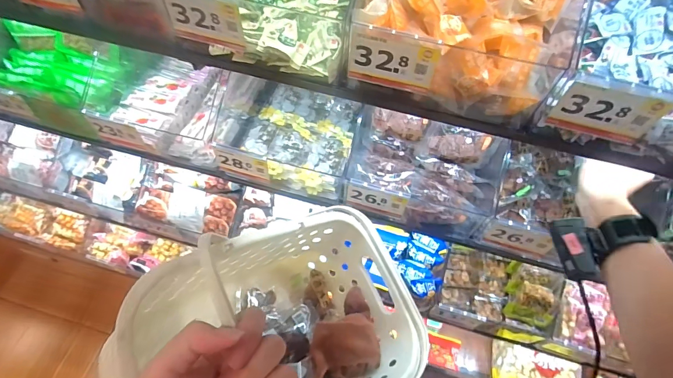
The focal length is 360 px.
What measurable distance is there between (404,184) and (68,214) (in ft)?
3.415

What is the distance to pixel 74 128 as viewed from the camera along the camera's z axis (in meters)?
0.664

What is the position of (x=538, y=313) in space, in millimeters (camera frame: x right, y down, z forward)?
(394, 244, 703)

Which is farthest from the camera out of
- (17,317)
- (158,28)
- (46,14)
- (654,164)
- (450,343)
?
(17,317)

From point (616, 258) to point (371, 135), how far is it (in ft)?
1.215

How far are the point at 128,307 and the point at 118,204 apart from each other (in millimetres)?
649

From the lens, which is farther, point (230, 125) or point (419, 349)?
point (230, 125)

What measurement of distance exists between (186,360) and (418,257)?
22.59 inches

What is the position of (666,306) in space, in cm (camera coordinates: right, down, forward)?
(31.5, 11.3, 34.3)

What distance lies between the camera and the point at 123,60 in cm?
69.1

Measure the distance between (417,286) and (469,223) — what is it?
18.4 cm

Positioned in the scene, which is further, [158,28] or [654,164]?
[158,28]

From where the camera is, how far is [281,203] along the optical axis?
744 mm

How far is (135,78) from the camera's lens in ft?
2.335

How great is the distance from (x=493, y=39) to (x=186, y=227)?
66.4cm

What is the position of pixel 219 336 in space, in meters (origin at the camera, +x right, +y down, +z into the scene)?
(-0.072, 0.091, 0.223)

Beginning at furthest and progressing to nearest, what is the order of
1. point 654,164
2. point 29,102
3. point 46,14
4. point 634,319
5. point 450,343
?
point 450,343 > point 29,102 > point 46,14 > point 654,164 > point 634,319

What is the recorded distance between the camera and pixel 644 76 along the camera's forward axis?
38.0cm

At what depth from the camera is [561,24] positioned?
39.9 cm

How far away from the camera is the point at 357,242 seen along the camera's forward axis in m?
0.555

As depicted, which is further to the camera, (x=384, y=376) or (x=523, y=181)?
(x=523, y=181)

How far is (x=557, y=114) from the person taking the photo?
37.5 cm

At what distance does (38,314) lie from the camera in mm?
1500
